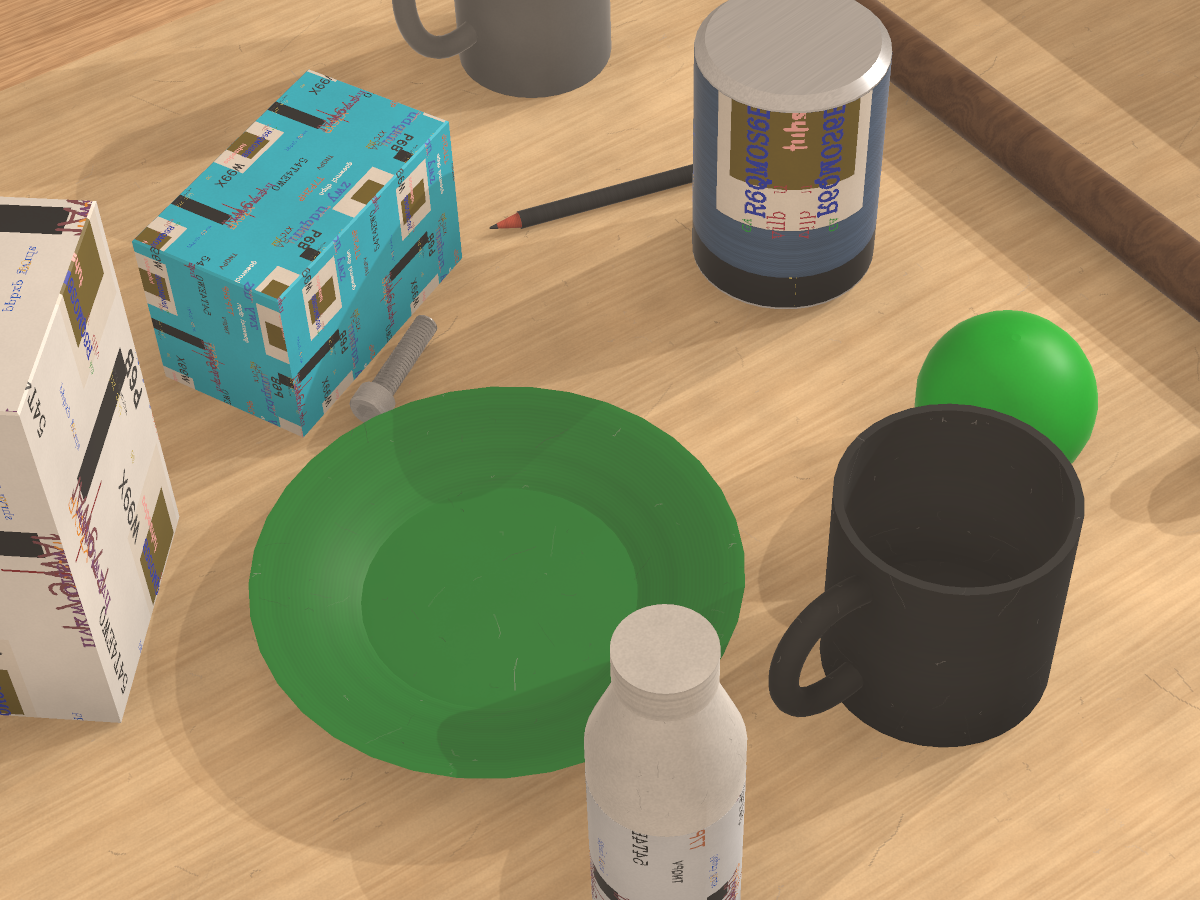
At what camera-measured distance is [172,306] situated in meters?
0.830

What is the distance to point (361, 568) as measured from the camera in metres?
0.798

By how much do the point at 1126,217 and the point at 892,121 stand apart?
12.4cm

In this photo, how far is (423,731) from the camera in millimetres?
742

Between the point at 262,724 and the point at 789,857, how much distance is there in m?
0.186

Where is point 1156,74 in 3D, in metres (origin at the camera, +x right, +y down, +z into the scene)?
(0.246, -0.166, 0.976)

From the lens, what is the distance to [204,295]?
81.3 centimetres

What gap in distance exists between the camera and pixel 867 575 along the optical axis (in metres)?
0.699

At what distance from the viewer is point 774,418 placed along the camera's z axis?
0.847 metres

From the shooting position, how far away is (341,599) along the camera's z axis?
30.94 inches

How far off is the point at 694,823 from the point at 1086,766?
0.179 metres

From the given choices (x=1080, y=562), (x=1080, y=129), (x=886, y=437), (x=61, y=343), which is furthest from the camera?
(x=1080, y=129)

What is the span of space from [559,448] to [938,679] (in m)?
0.181

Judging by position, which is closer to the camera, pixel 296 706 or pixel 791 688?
pixel 791 688

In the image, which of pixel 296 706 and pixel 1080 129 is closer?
pixel 296 706

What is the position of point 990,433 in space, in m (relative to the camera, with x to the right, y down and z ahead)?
(0.130, -0.006, 0.738)

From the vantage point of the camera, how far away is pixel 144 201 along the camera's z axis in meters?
0.938
